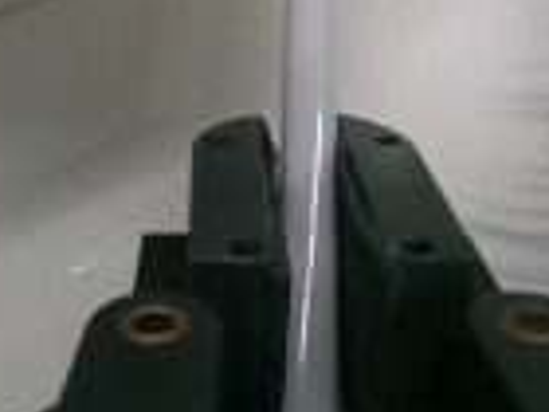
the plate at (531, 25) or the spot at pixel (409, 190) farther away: the plate at (531, 25)
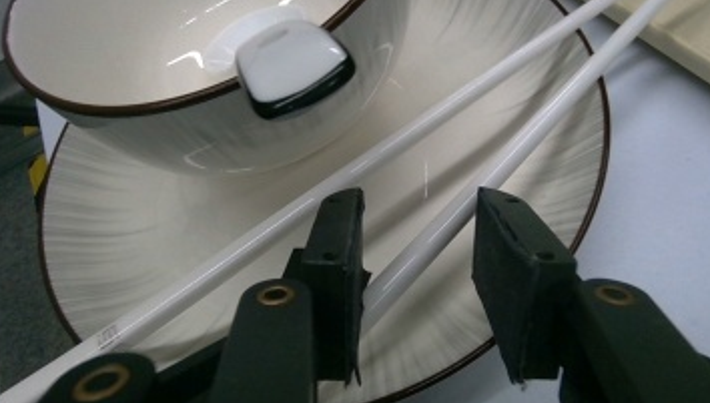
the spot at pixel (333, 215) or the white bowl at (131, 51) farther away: the white bowl at (131, 51)
